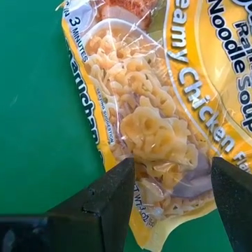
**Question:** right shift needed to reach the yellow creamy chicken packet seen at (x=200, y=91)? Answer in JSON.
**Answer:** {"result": true}

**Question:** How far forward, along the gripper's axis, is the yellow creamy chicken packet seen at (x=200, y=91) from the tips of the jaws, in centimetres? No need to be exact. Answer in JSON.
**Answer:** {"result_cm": 2}

